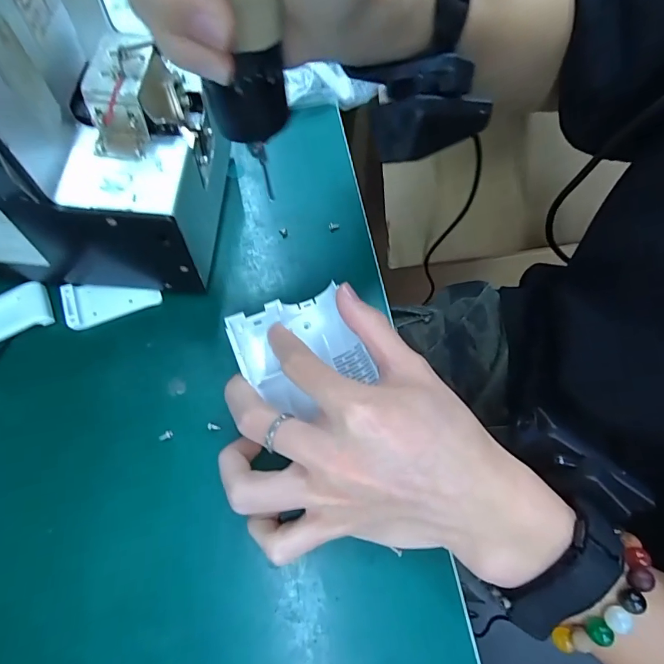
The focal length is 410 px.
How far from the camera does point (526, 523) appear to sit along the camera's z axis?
0.182 meters

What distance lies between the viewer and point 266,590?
0.672ft

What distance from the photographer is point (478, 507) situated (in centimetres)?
18.5

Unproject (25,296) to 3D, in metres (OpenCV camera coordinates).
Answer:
(-0.187, -0.021, 0.248)

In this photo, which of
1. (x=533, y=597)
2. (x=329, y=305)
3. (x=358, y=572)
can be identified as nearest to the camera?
(x=533, y=597)

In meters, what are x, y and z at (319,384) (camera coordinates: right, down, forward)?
(-0.006, 0.024, 0.189)

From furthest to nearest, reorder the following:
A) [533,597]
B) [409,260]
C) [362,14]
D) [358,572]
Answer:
[409,260], [358,572], [533,597], [362,14]

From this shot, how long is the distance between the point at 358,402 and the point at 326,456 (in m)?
0.028

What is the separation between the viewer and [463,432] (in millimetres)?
190

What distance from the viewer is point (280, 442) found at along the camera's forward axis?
0.629 ft

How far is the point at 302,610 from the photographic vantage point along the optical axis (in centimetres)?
20.1

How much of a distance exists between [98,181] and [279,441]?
150 millimetres

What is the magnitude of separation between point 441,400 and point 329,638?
4.99 inches

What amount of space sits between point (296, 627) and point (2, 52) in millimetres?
273

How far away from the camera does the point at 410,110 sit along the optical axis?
189 mm

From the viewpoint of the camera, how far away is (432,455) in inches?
7.10

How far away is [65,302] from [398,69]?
0.746 feet

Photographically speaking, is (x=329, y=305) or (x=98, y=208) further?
(x=329, y=305)

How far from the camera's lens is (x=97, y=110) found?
0.636 feet

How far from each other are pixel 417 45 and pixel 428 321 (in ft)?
0.715

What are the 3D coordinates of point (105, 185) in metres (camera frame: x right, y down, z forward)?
(-0.108, -0.069, 0.195)

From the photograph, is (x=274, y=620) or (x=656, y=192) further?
(x=656, y=192)

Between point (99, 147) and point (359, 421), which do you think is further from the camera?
point (99, 147)
